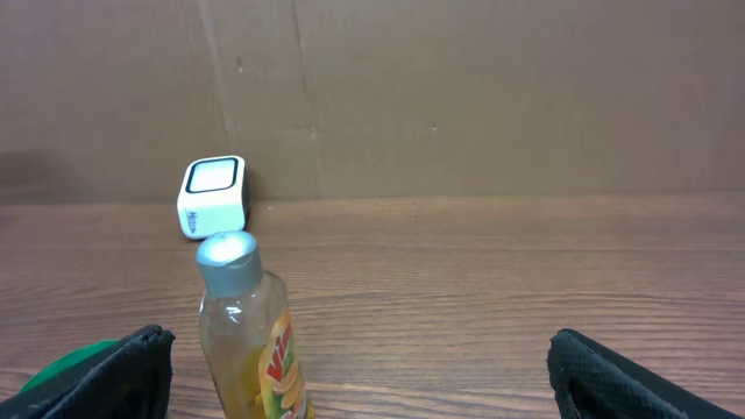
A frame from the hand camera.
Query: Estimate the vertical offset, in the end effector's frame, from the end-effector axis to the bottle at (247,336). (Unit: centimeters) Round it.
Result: The gripper should go 8 cm down.
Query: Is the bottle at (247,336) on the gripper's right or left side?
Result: From what I can see, left.
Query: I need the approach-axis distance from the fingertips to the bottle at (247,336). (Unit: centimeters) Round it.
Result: Looks like 8 cm.
